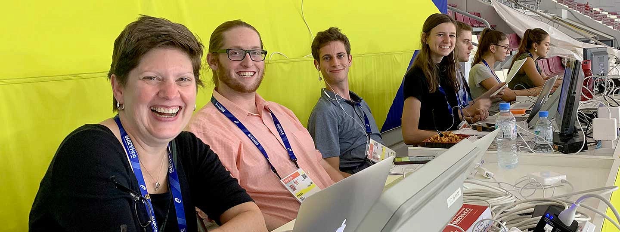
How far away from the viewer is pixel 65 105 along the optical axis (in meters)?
1.83

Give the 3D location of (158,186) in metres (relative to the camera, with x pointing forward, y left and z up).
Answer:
(1.38, 0.43, -0.20)

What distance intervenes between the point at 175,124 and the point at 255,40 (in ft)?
3.01

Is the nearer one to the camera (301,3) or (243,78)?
(243,78)

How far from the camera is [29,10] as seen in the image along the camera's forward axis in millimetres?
1794

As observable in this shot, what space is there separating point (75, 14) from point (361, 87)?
2.43 metres

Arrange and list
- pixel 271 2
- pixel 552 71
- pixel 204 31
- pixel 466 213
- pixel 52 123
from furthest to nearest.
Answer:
pixel 552 71
pixel 271 2
pixel 204 31
pixel 52 123
pixel 466 213

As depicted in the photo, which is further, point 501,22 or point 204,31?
point 501,22

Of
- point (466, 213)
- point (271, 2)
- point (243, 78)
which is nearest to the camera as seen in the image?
point (466, 213)

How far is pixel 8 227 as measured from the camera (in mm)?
1681

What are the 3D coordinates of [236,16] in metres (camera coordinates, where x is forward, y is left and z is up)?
(2.80, 0.42, 0.57)

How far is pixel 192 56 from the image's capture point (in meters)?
1.42

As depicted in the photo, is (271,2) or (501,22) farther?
(501,22)

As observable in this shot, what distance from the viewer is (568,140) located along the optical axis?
84.4 inches

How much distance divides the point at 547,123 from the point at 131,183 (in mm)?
1832

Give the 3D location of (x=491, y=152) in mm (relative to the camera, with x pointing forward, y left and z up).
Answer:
(2111, -779, -156)

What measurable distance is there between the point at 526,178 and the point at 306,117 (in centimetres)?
183

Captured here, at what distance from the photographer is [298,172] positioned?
6.53ft

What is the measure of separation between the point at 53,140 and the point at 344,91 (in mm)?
1560

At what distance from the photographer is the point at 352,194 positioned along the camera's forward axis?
74 centimetres

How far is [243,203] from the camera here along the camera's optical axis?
1.57 metres

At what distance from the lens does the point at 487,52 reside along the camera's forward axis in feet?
14.5

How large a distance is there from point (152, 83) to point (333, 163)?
1349mm
